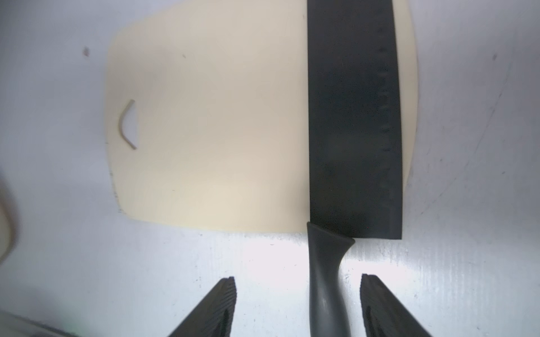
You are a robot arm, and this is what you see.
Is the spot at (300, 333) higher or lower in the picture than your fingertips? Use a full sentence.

The spot at (300, 333) is lower in the picture.

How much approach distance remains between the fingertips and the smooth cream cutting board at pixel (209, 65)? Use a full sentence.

In the gripper's forward direction, the gap from the tips to the smooth cream cutting board at pixel (209, 65) measures 12 centimeters.

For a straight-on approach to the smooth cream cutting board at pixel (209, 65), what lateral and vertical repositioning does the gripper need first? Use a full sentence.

The gripper is lined up with the smooth cream cutting board at pixel (209, 65) once it moves 6 centimeters left and 9 centimeters up.

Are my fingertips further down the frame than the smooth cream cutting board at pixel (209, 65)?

Yes.

